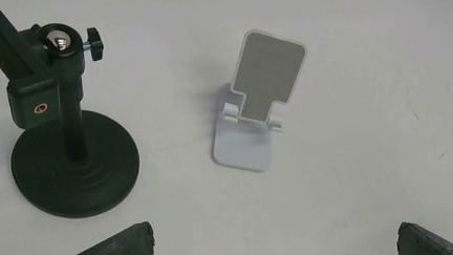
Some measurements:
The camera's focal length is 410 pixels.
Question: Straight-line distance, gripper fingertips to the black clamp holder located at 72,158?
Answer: Around 29.8 cm, I'd say.

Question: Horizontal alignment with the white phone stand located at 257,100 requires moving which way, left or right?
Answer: Left.

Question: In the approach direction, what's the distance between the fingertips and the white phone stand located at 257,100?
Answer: Roughly 25.9 cm.

